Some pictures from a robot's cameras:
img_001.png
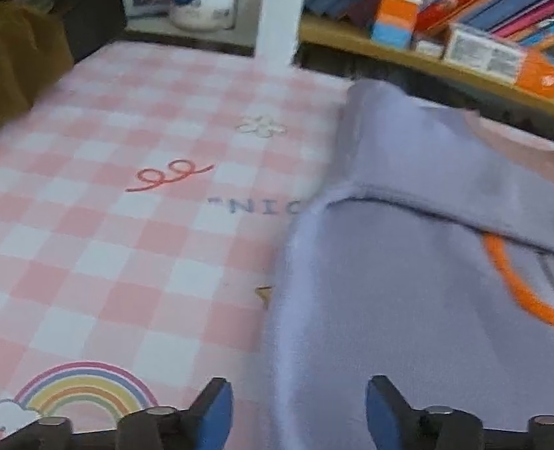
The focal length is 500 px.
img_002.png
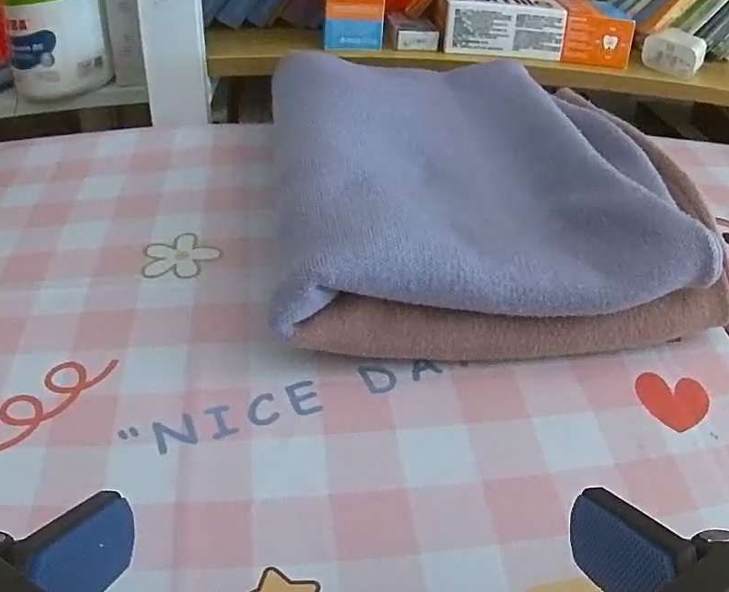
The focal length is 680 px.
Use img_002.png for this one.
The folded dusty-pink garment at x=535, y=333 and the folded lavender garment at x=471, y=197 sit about 6.5 centimetres from each other.
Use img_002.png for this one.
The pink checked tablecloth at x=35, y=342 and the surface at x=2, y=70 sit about 32.1 centimetres from each other.
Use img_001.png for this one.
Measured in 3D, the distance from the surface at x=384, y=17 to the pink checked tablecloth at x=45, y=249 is 42.0 centimetres.
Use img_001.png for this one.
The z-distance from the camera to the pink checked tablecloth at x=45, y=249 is 25.8 centimetres.
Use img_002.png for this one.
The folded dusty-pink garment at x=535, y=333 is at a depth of 26.3 centimetres.
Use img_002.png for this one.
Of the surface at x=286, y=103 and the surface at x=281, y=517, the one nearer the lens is the surface at x=281, y=517.
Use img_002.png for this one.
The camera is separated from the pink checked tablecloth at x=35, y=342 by 27.2 centimetres.
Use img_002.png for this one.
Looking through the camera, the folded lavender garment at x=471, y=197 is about 28.6 centimetres away.
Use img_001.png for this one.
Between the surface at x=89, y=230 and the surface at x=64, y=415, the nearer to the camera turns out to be the surface at x=64, y=415.
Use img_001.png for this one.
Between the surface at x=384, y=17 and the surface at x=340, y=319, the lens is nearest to the surface at x=340, y=319.
